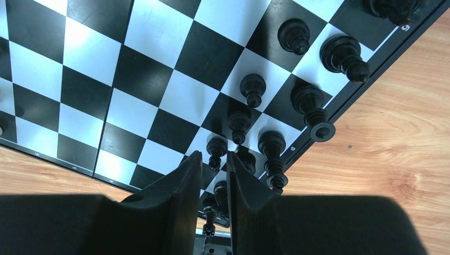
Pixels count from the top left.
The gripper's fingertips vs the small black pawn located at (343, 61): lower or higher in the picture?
lower

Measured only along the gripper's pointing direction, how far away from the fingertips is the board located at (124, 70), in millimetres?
37 mm

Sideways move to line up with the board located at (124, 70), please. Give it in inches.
2.2 in left

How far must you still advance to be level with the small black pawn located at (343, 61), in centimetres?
1.4 cm

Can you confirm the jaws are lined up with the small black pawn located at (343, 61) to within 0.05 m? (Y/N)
N

